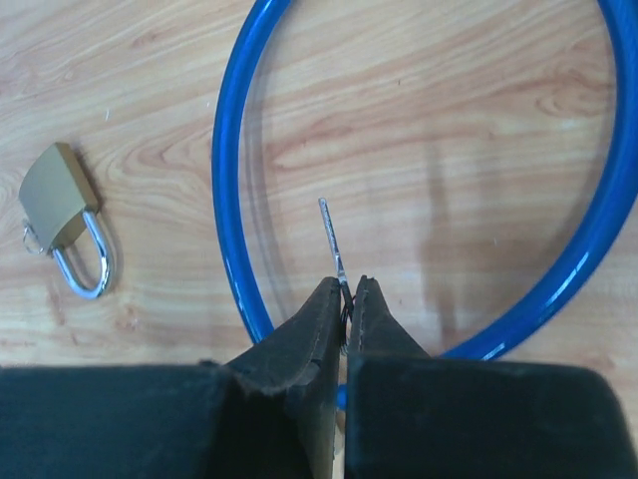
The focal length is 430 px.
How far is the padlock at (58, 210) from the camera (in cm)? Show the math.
Physical size ~ 10.0 cm
Opposite edges: (44, 151), (80, 295)
Apparent size = sqrt((80 - 44)**2 + (295 - 151)**2) = 148 px
Depth = focal length * physical size / apparent size = 430 * 10.0 / 148 = 29.1 cm
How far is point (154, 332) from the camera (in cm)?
27.7
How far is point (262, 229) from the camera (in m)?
0.224
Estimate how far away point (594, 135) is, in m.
0.150
